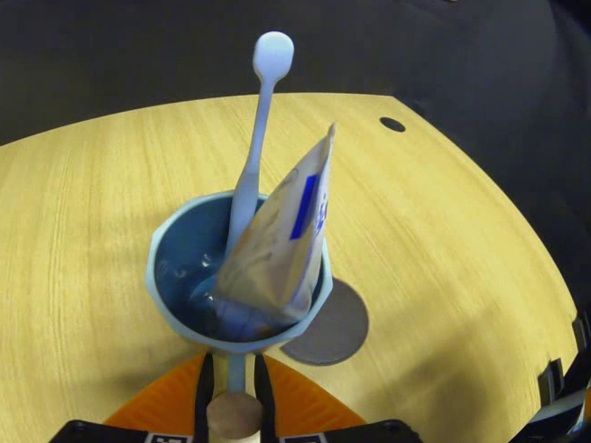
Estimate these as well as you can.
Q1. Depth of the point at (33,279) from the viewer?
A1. Estimated at 16.7 cm.

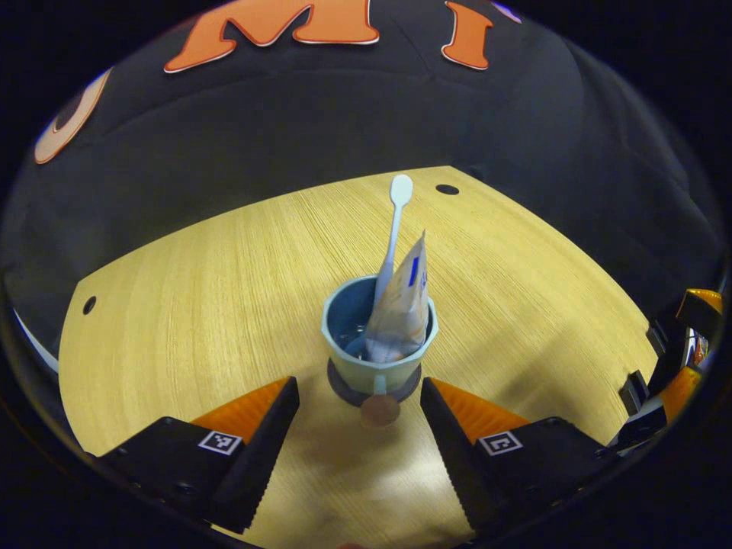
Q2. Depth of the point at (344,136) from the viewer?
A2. Estimated at 36.3 cm.

